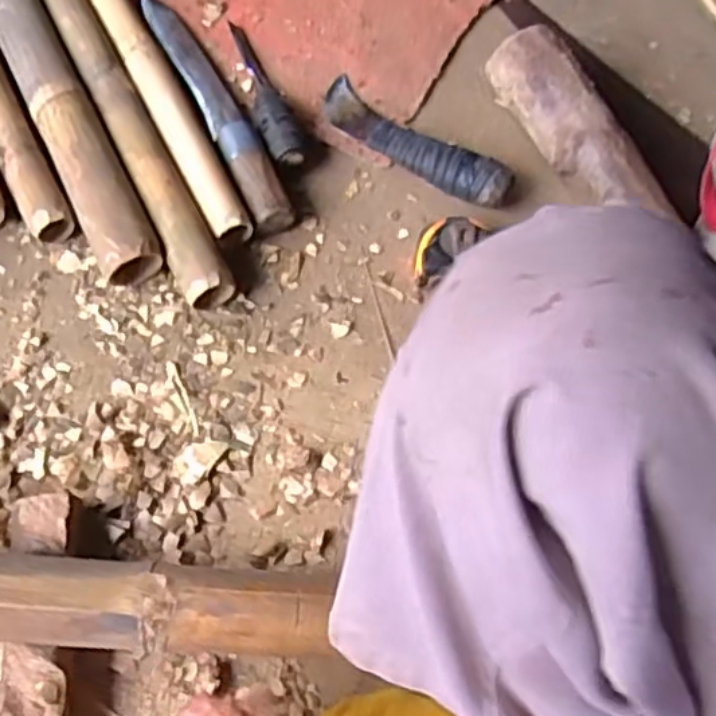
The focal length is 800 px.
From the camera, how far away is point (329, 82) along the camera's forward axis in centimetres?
77.4

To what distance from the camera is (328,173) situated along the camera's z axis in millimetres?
742

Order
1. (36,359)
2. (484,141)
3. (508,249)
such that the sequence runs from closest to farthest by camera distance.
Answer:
1. (508,249)
2. (36,359)
3. (484,141)

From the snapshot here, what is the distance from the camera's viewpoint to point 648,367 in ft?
0.665

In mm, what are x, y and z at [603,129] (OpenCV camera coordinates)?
(207, -199, 701)

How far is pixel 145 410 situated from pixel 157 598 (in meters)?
0.168

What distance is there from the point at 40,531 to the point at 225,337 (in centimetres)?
20.9

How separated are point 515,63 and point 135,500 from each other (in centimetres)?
50.7

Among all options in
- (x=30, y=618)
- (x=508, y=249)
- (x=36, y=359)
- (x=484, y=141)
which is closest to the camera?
(x=508, y=249)

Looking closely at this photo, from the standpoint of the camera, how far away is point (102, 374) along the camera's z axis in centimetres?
63.0

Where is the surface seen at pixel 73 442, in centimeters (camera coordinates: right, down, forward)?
(-21.9, 6.3, 60.0)

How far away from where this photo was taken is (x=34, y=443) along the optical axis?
0.596 m

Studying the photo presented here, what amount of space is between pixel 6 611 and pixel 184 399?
0.207m

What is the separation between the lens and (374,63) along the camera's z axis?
78.0cm

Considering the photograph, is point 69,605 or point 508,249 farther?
point 69,605

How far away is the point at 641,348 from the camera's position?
203 mm

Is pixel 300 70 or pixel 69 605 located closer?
pixel 69 605

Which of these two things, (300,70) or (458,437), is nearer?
(458,437)

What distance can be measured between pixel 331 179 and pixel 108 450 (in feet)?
1.053

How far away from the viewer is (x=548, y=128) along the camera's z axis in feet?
2.382

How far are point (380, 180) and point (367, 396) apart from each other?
21.4cm

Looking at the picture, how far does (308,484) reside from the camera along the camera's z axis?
61.8 centimetres

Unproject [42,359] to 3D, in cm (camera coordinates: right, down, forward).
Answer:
(-25.8, -0.1, 62.9)
